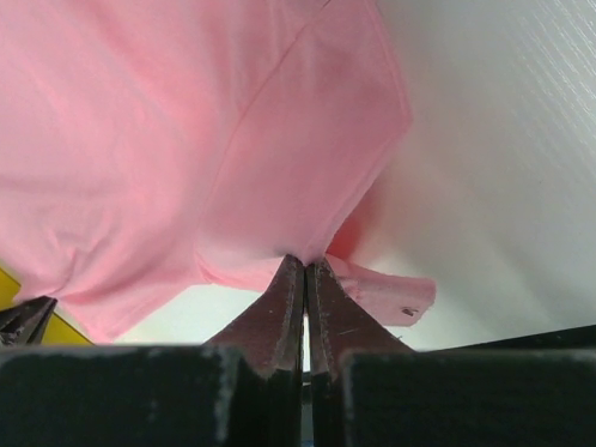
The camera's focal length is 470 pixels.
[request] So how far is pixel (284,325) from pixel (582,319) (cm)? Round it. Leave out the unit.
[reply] 19
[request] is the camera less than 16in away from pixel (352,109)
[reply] Yes
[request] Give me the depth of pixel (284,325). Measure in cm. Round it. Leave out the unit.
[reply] 9
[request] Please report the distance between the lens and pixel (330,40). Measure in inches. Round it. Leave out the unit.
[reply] 7
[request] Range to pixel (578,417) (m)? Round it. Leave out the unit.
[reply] 0.03
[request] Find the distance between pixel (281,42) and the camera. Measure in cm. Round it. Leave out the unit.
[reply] 18
